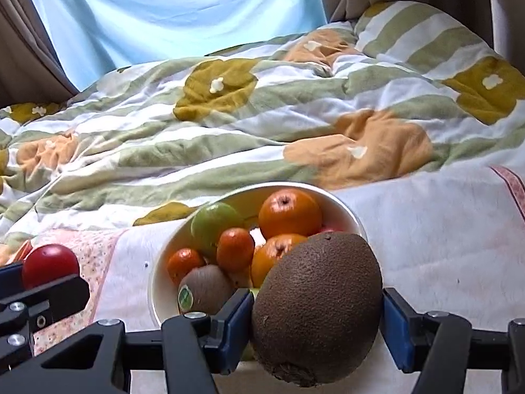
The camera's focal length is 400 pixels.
[request] Planning a pinch grasp: is the kiwi @ <317, 304> narrower than the 30 millimeters finger gap?
[reply] No
[request] From where this photo was taken, how far away is the kiwi @ <317, 304>?
[reply] Roughly 118 millimeters from the viewpoint.
[request] Which is at less depth: the white bowl @ <247, 201> or the orange @ <291, 211>?
[reply] The orange, I think.
[request] The kiwi @ <317, 304> and the orange @ <291, 211>: distance?
[reply] That's roughly 234 millimeters.
